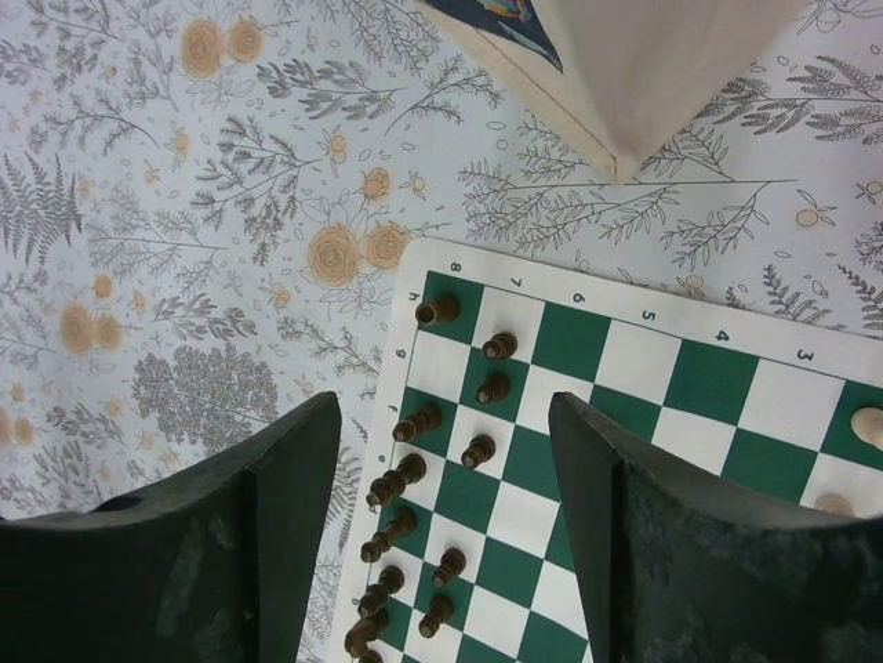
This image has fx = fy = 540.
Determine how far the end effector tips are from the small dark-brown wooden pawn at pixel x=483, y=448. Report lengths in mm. 176 mm
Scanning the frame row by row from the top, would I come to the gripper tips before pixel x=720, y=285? No
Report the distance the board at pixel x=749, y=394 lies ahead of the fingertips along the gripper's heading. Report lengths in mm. 69 mm
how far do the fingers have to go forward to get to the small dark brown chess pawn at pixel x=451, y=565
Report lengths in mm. 26 mm
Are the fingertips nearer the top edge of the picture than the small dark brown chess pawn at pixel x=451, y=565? Yes
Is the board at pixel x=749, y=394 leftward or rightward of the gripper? Right
